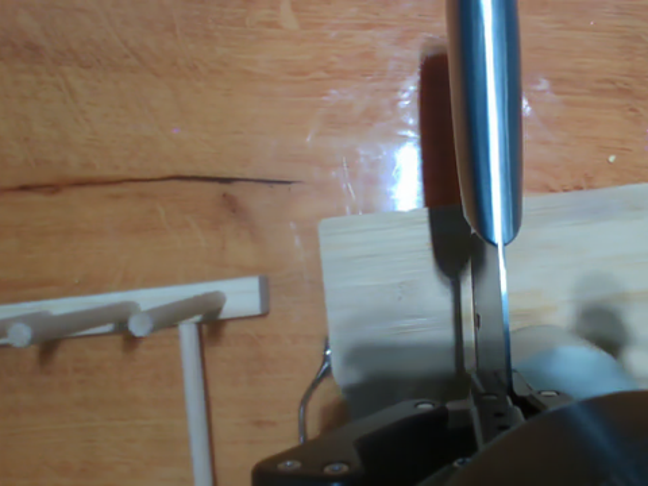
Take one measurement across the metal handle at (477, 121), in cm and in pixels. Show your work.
Actual size ≈ 1.9 cm
Endpoints: (454, 123), (520, 120)
Size in pixels = √((520 − 454)² + (123 − 120)²) = 66 px
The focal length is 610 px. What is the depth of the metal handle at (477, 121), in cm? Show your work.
Depth = focal length × actual size ÷ size in pixels = 610 × 1.9 ÷ 66 = 17.6 cm
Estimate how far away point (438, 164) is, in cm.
32.6
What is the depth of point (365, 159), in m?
0.326
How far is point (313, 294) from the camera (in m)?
0.323
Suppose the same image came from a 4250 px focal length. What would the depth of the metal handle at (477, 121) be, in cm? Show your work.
Depth = focal length × actual size ÷ size in pixels = 4250 × 1.9 ÷ 66 = 122.3 cm
